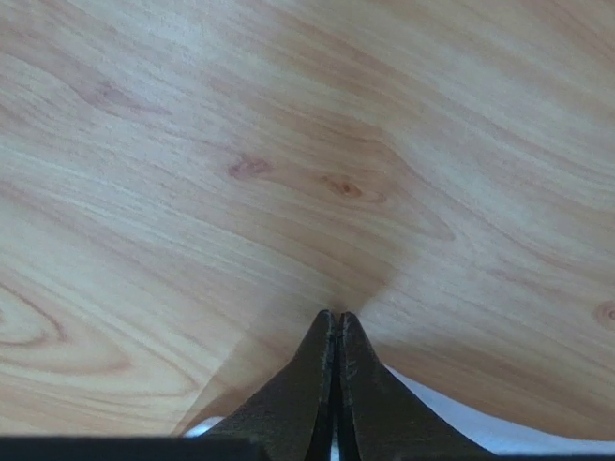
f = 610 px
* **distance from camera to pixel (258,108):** 0.127 meters
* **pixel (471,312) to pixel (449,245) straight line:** 0.021 meters
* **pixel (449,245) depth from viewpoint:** 0.140 meters
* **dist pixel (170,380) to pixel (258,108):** 0.078 meters
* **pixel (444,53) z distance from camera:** 0.120 meters
